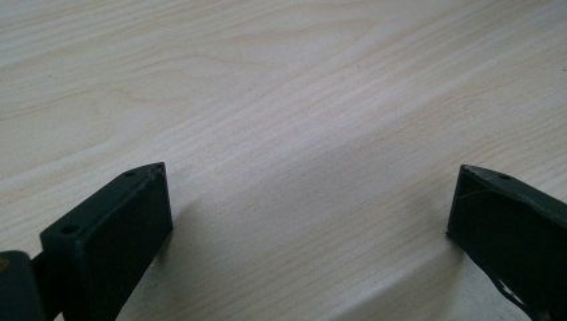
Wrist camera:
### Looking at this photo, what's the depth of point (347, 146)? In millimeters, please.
112 mm

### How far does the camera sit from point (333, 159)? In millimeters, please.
109 mm

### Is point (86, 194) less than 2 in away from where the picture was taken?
no

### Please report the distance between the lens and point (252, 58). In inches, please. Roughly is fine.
5 in

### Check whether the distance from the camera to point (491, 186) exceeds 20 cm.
no

